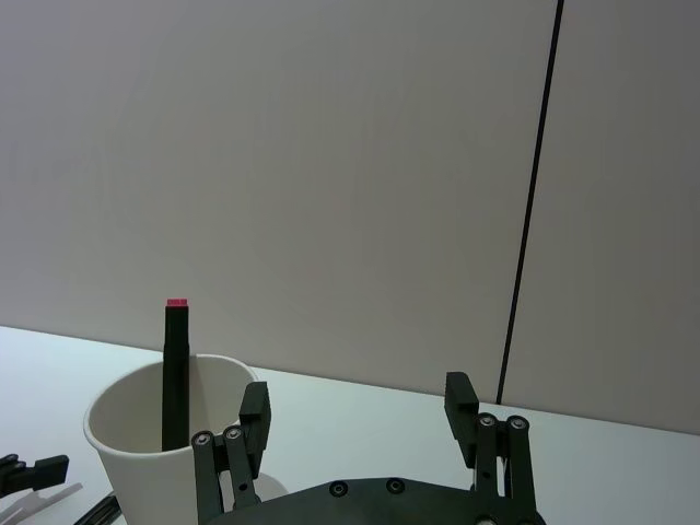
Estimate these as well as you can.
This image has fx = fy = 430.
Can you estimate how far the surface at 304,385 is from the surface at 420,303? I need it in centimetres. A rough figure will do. The distance of the surface at 420,303 from the surface at 304,385 is about 15cm.
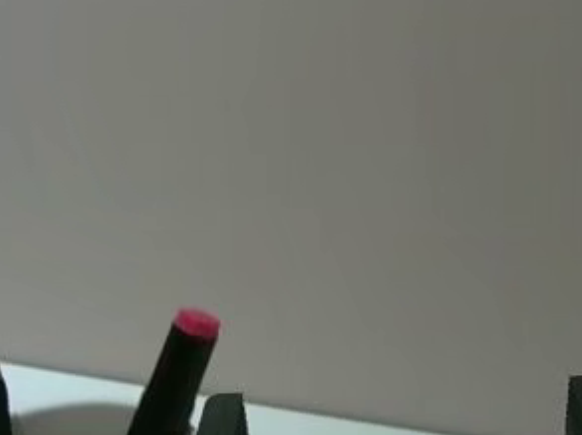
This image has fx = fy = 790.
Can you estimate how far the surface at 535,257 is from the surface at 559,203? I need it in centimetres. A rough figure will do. The distance of the surface at 559,203 from the surface at 535,257 is about 3cm.
